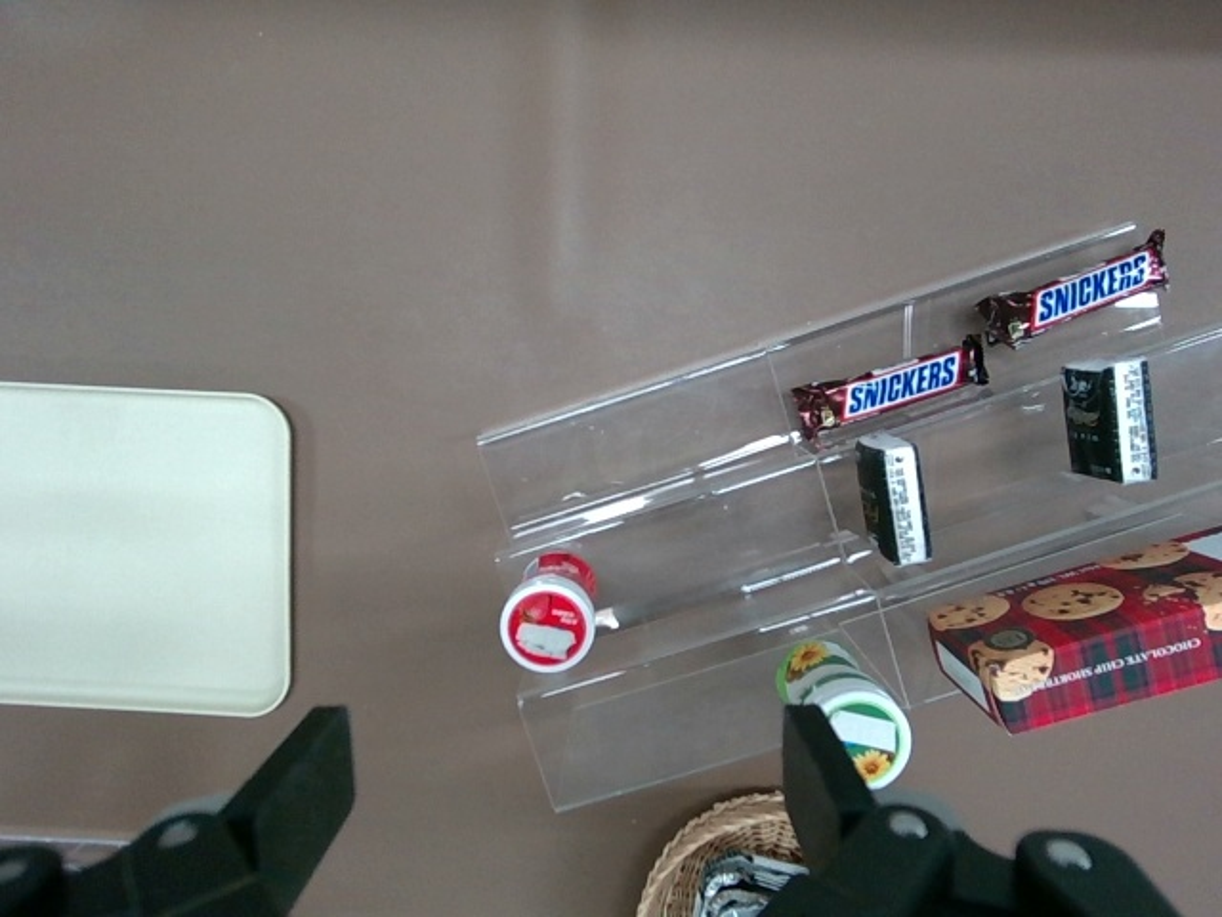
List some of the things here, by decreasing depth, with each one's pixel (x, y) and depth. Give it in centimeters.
round wicker basket: [757, 824], 60.1 cm
clear plastic tiered rack: [718, 539], 58.7 cm
Snickers candy bar: [821, 405], 50.6 cm
small black box: [888, 467], 43.8 cm
white red-capped bottle: [548, 621], 43.5 cm
small black box: [1106, 404], 43.0 cm

